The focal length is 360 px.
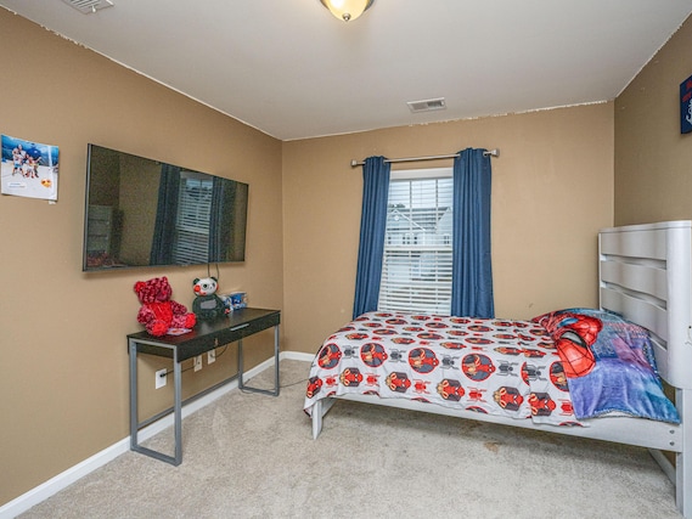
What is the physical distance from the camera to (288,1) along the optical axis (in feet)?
5.67

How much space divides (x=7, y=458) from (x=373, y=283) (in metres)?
2.78

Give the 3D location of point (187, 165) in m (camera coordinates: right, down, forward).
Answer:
(-1.23, -0.73, 2.80)

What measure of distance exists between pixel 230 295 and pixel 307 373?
1133 mm

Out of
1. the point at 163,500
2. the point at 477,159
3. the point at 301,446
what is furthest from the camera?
the point at 477,159

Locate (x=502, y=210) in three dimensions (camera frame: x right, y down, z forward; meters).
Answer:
(1.42, -0.44, 3.31)

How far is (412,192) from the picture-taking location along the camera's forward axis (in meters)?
3.67

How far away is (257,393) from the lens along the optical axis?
125 inches

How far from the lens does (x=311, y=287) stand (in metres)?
4.02

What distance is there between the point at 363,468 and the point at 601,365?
141 centimetres

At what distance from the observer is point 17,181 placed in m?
1.77

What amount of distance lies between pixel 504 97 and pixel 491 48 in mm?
836

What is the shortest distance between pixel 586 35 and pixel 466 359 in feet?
6.40

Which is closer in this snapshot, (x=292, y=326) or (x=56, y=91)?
(x=56, y=91)

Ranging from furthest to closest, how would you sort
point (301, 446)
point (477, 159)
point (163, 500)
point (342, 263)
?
1. point (342, 263)
2. point (477, 159)
3. point (301, 446)
4. point (163, 500)

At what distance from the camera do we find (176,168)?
2515 millimetres

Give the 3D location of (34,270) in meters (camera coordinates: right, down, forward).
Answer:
(-1.62, 0.06, 1.86)

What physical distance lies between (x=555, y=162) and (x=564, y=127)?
0.97ft

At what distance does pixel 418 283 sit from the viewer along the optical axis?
3.66m

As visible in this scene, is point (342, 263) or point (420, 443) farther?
point (342, 263)

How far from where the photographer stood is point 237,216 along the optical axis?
321cm

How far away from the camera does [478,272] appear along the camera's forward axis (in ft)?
10.8

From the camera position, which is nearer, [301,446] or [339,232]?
[301,446]
